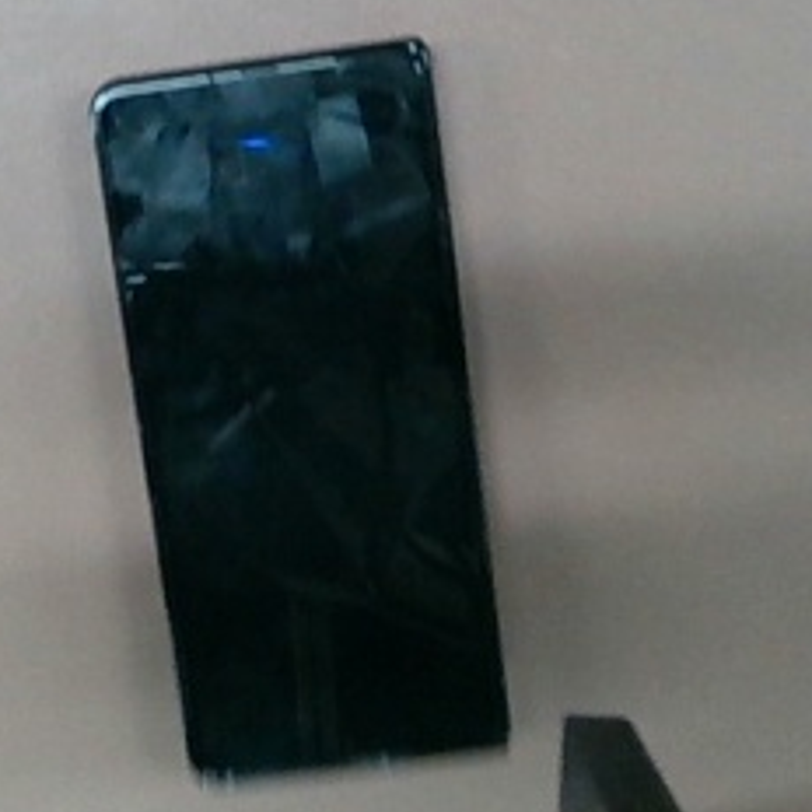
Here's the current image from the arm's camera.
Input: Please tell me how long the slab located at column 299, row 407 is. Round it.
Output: About 15 cm.
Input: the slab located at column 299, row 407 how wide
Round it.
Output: About 7 cm.
